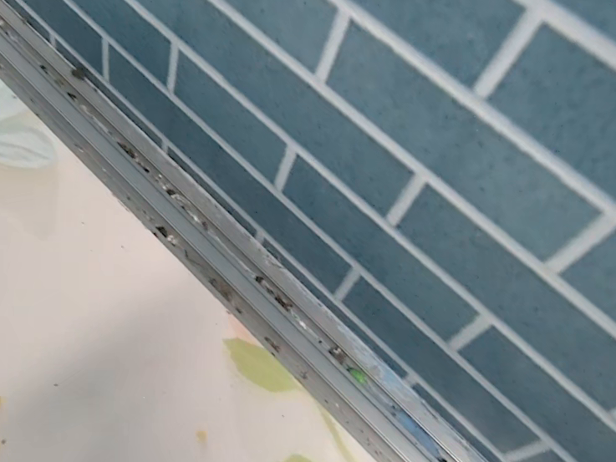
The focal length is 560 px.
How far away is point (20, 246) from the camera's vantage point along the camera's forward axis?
273 mm

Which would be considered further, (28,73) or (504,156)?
(28,73)

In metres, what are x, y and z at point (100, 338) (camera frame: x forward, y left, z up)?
(0.263, 0.101, -0.049)

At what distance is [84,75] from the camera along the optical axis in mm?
410

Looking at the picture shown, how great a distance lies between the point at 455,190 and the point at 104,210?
0.18 metres

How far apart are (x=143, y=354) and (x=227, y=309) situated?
5.2 centimetres

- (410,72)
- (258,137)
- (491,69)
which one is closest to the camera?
(491,69)

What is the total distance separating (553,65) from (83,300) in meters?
0.22

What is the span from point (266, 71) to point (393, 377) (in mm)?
170

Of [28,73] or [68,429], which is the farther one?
[28,73]

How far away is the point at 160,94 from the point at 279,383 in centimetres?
19.5

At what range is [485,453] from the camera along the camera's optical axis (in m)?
0.35

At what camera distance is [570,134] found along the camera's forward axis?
0.22 meters

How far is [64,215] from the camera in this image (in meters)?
0.29

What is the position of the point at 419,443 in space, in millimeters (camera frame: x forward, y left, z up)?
(301, -55, -102)

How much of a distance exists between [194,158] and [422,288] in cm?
17.0

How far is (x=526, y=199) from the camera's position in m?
0.25

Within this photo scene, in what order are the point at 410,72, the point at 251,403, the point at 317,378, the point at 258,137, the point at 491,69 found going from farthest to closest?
the point at 258,137 → the point at 317,378 → the point at 251,403 → the point at 410,72 → the point at 491,69

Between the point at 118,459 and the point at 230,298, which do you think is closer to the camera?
the point at 118,459

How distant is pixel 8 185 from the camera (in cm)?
28.9

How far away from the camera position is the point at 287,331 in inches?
12.21

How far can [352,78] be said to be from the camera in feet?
0.88

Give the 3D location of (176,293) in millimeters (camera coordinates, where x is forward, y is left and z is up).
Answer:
(290, 70, -31)
